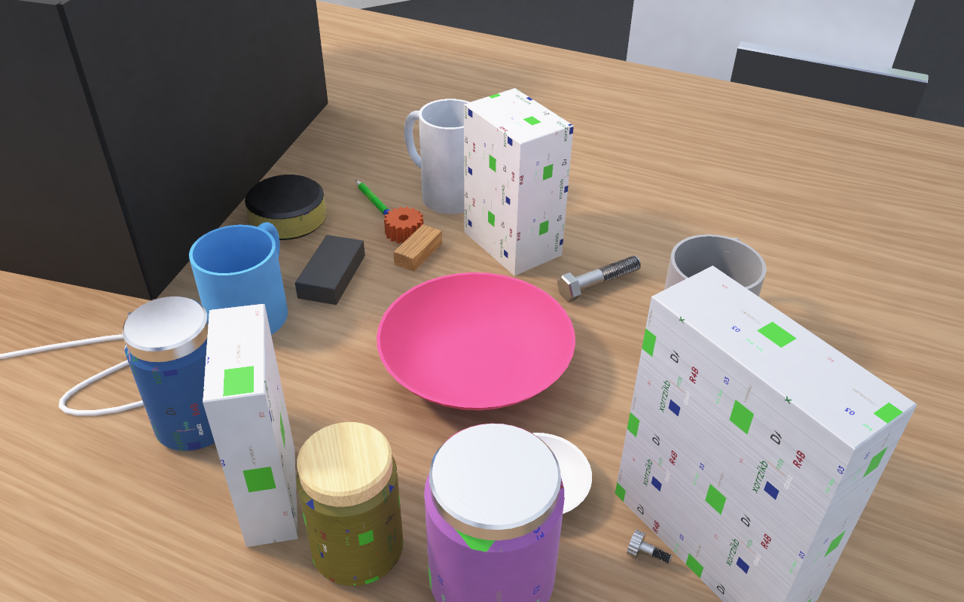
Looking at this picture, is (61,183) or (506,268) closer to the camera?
(61,183)

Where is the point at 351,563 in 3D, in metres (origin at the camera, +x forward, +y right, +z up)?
(0.573, -0.089, -0.179)

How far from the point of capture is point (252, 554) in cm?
61.6

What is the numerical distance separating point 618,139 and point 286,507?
67.9 cm

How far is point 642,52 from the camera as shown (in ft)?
8.80

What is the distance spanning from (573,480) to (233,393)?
279 mm

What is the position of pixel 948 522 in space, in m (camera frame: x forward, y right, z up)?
(0.644, 0.358, -0.170)

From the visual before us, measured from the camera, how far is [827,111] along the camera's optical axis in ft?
3.77

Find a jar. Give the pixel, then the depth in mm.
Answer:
[350, 503], 534 mm

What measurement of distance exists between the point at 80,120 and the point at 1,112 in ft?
0.26

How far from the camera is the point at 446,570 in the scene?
540 millimetres

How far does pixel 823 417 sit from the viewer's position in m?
0.45

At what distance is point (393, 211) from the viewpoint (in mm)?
919

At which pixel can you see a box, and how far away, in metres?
[751,441], 0.501 metres

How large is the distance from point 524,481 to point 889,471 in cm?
34.4

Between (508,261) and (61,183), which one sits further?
(508,261)

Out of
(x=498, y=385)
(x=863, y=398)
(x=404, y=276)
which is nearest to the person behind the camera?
(x=863, y=398)

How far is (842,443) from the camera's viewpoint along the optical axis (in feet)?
1.45

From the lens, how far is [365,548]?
0.56 metres
